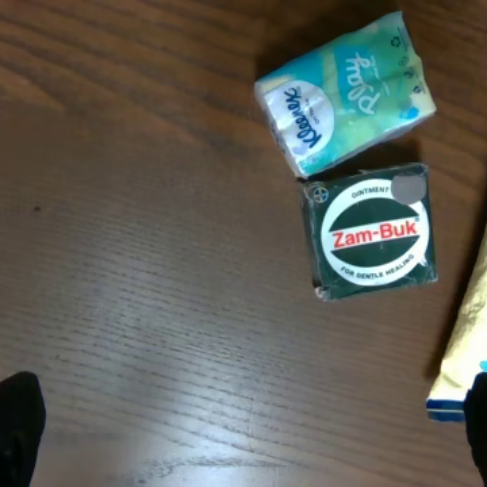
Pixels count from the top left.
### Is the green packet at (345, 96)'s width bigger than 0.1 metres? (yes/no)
no

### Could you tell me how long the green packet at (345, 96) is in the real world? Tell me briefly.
Roughly 0.076 metres.

